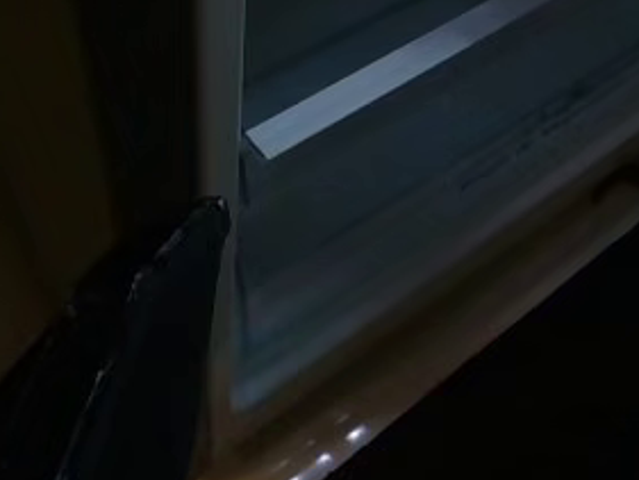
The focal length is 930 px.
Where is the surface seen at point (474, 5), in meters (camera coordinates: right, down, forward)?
(0.059, -0.090, 0.346)

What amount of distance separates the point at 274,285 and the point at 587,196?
11.05 inches

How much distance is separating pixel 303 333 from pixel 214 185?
23.6 cm

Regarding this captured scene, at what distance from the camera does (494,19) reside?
34.0 cm

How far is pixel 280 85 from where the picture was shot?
322mm

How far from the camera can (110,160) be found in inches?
9.28

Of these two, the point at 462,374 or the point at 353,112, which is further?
the point at 462,374

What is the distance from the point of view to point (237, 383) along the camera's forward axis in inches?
18.39

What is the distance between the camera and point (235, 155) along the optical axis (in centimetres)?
25.2

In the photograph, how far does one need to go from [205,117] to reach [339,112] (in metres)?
0.093

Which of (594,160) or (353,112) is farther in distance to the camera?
(594,160)

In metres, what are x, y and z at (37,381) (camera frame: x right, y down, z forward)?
(-0.022, 0.011, 0.080)

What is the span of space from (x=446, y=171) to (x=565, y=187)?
108mm

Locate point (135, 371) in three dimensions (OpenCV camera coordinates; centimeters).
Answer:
(-1.5, 1.1, 8.2)

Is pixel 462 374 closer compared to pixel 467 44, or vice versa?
pixel 467 44

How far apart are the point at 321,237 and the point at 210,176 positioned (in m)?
0.211

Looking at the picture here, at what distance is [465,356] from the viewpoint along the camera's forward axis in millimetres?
581

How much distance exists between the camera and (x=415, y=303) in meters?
0.532

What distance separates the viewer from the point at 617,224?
0.637m

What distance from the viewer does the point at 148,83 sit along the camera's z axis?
0.212m
